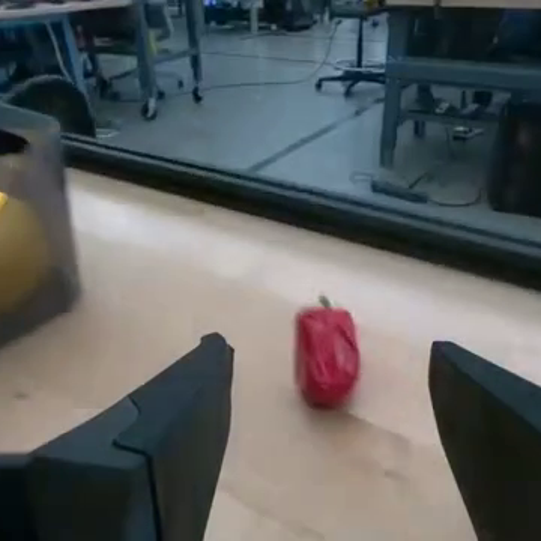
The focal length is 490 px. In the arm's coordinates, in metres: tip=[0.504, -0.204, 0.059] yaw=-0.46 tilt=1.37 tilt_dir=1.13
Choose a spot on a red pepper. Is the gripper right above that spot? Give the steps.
Red pepper: at (326, 346)
Spot straight below the gripper: (347, 522)
Offset right in the picture ≈ -0.002 m
Offset up in the picture ≈ 0.055 m
Picture right, in the arm's axes = (cos(yaw), sin(yaw)) = (cos(-0.46), sin(-0.46)) = (0.896, -0.444)
Picture up, in the arm's axes = (-sin(yaw), cos(yaw)) = (0.444, 0.896)
Move = offset right × picture right + offset up × picture up = -0.002 × (0.896, -0.444) + 0.055 × (0.444, 0.896) = (0.023, 0.050) m
New position = tip + move = (0.504, -0.204) + (0.023, 0.050) = (0.527, -0.154) m
Length of the move = √(0.023² + 0.050²) = 0.055 m
Lined up (within 0.02 m)? 0.055 ≥ 0.02, so no
